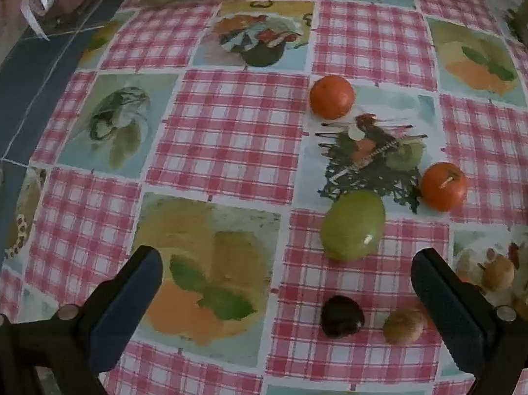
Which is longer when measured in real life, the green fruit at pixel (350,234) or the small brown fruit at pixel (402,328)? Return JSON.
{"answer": "green fruit"}
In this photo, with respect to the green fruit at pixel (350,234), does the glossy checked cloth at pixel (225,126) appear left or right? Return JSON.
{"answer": "left"}
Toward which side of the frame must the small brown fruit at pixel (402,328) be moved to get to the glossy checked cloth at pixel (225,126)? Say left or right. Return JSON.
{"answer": "left"}
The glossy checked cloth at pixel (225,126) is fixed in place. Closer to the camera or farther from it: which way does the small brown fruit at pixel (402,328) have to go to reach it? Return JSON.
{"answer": "farther"}
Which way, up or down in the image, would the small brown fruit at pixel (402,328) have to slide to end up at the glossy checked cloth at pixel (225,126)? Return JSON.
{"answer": "up"}
